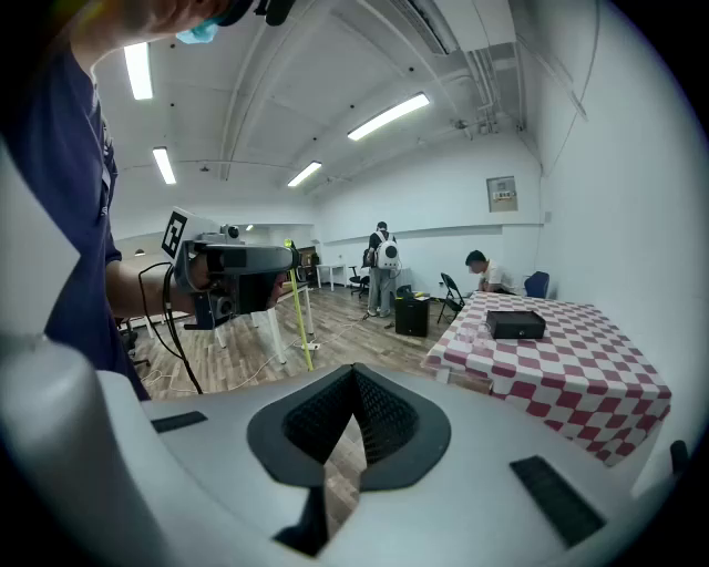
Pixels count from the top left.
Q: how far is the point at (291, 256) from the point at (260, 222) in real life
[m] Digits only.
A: 5.14
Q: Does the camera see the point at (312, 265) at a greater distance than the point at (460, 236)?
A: Yes.
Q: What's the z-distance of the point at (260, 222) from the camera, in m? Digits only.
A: 4.27
